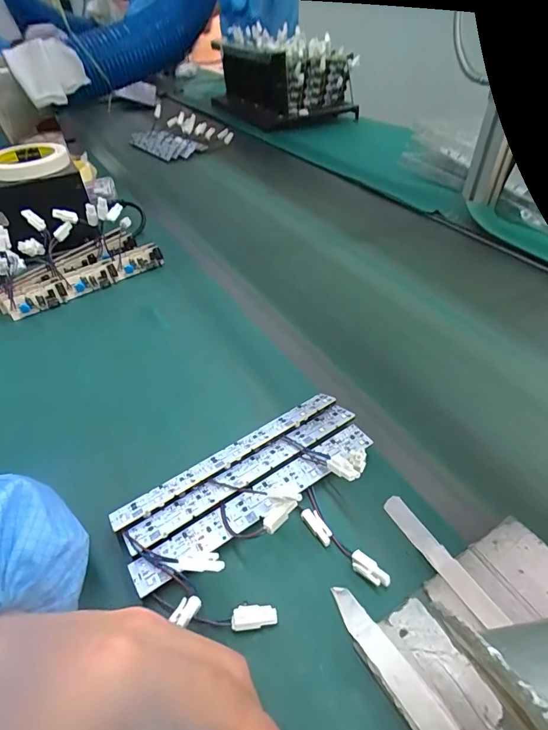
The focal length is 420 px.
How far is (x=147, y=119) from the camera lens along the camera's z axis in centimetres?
114.3

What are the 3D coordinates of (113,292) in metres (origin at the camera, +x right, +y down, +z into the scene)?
(-0.203, -0.091, 0.524)

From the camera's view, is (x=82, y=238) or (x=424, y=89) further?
(x=424, y=89)

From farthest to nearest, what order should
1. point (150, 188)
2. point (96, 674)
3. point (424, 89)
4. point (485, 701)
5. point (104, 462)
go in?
point (424, 89) > point (150, 188) > point (104, 462) > point (485, 701) > point (96, 674)

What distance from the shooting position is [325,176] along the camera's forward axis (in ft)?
2.470

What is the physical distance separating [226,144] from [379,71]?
45.1 cm

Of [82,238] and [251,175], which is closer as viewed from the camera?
[82,238]

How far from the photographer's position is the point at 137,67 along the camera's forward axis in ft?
3.131

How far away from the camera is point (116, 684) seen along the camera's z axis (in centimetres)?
15.8

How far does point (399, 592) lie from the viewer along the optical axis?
257 mm

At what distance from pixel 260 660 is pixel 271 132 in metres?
1.118

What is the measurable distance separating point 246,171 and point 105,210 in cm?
41.8

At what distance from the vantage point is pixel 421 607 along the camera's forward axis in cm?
25.0

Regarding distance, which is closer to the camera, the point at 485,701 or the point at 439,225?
the point at 485,701

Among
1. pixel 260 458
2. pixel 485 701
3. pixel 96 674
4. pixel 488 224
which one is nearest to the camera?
pixel 96 674

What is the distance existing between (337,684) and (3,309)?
19.62 inches

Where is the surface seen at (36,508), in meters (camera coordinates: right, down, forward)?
(-0.125, 0.075, 0.218)

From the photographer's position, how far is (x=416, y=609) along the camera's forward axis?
0.250 meters

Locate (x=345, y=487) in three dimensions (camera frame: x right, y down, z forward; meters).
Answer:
(0.054, 0.092, 0.311)

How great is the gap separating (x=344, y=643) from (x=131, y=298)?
1.380ft

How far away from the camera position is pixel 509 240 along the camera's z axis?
0.599 metres

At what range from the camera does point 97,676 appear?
15.9cm
